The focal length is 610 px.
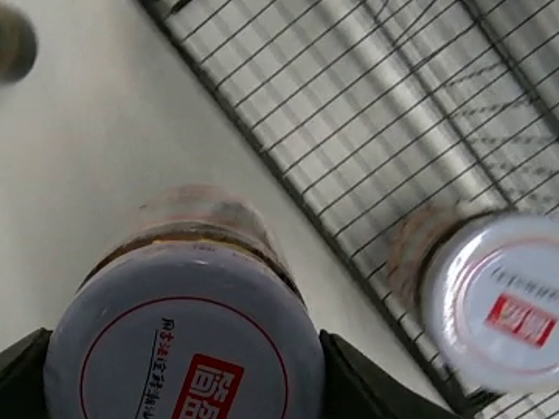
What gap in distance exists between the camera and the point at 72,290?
1.138 ft

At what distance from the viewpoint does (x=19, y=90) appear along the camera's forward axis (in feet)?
1.105

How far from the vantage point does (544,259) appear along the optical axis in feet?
0.666

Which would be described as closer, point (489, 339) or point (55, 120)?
point (489, 339)

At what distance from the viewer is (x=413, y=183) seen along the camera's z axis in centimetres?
33.0

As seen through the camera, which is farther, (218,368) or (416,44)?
(416,44)

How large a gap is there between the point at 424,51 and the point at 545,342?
0.172m

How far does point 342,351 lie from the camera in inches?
5.09

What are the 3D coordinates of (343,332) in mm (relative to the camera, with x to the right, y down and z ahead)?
(36, 70, 342)

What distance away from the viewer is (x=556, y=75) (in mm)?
324

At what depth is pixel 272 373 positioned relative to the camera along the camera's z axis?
12.5 cm

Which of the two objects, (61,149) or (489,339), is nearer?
(489,339)

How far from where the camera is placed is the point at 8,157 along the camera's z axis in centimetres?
34.1

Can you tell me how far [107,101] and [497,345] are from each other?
0.236 metres

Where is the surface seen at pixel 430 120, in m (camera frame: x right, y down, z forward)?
(0.077, -0.045, 0.327)

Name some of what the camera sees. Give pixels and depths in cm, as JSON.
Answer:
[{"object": "lid", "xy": [184, 388], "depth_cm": 12.3}]

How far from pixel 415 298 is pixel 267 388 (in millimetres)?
112

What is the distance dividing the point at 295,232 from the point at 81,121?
134mm
